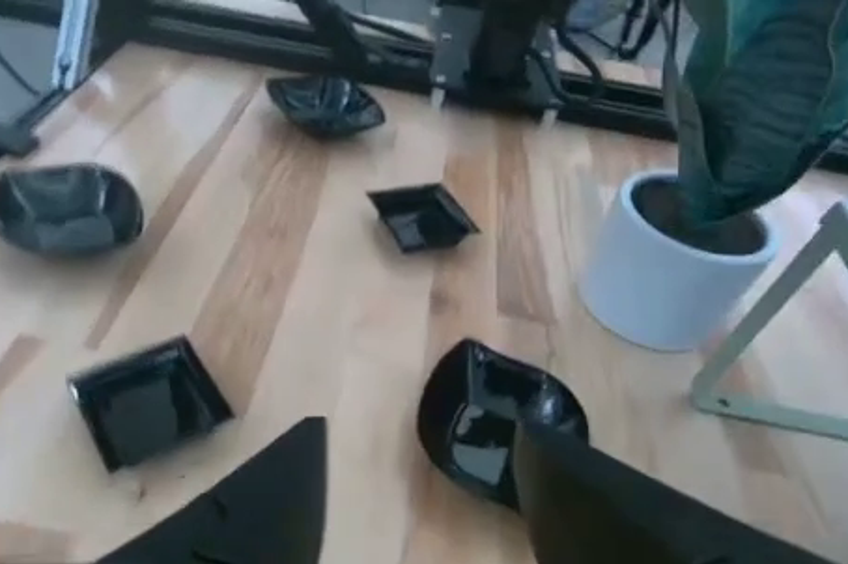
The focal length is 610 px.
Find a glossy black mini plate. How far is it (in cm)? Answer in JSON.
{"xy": [150, 400], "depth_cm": 30.2}
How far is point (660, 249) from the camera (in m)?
0.341
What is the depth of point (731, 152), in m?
0.303
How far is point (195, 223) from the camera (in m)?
0.413
